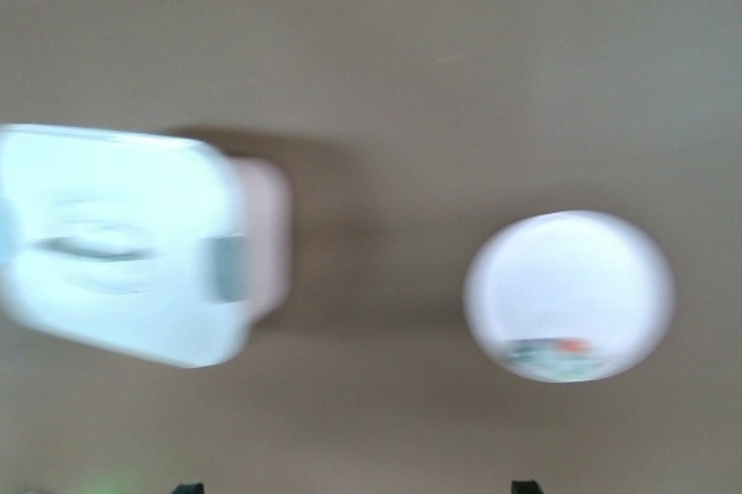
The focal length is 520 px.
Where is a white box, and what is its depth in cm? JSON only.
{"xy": [109, 240], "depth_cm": 54.9}
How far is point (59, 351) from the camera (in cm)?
85.9
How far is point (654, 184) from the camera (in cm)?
49.7
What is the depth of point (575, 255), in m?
0.531
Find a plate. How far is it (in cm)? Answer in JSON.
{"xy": [569, 280], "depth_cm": 54.1}
